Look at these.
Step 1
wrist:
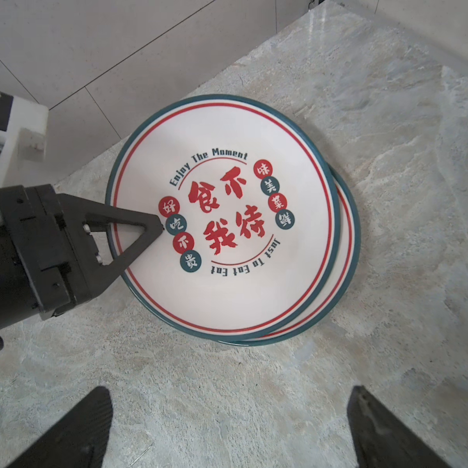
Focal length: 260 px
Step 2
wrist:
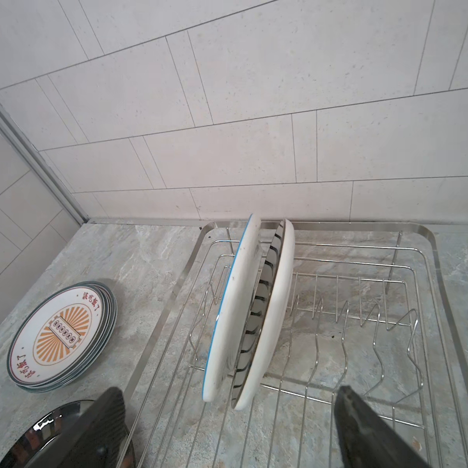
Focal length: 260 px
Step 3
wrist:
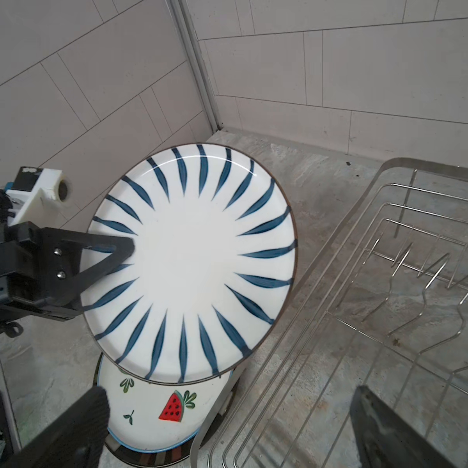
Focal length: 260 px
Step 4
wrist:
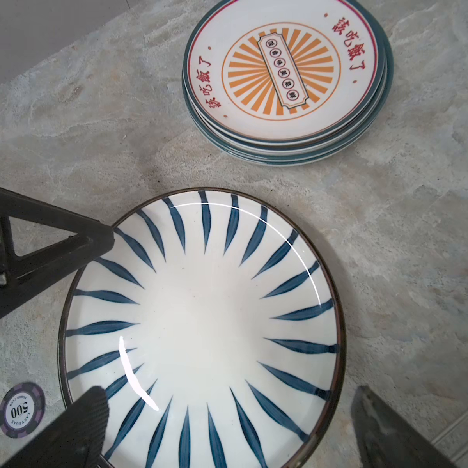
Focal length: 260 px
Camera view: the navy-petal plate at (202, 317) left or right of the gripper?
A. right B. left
B. left
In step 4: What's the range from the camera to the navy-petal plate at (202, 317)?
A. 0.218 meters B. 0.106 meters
A. 0.218 meters
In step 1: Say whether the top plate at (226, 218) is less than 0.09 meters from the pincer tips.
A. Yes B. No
B. No
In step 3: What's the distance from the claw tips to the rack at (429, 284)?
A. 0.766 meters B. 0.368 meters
B. 0.368 meters
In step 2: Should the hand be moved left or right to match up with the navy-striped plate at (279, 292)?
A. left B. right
B. right
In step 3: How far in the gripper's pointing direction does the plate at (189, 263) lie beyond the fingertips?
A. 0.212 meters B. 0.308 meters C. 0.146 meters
C. 0.146 meters
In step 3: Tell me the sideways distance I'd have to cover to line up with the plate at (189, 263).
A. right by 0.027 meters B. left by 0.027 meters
B. left by 0.027 meters
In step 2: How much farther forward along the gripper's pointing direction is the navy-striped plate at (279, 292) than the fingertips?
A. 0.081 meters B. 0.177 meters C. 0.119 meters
C. 0.119 meters
